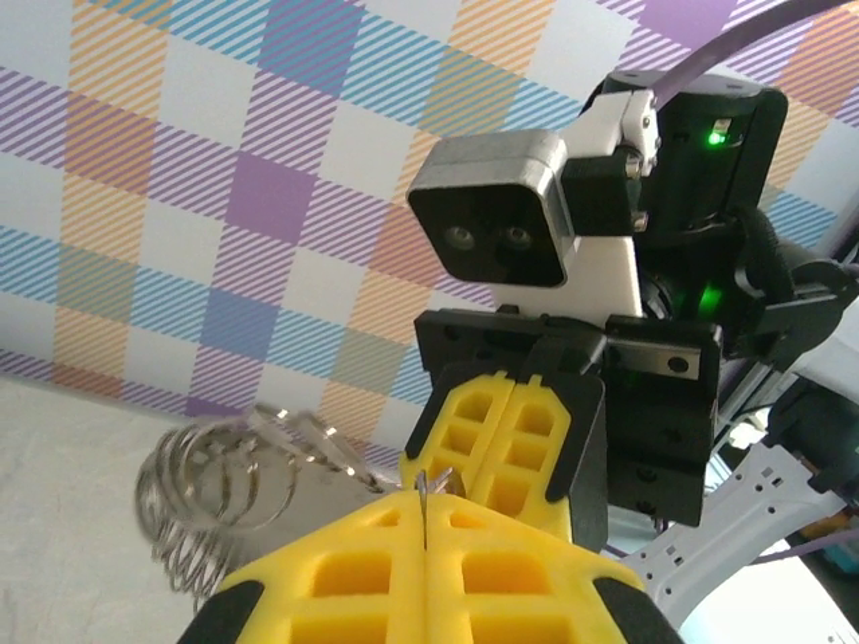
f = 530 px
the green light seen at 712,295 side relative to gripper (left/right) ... Right
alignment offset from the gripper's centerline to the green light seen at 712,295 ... Right by 131 millimeters, down by 21 millimeters
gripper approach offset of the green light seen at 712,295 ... 151 millimeters
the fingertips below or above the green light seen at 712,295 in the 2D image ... Below
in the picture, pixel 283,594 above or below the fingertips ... Below
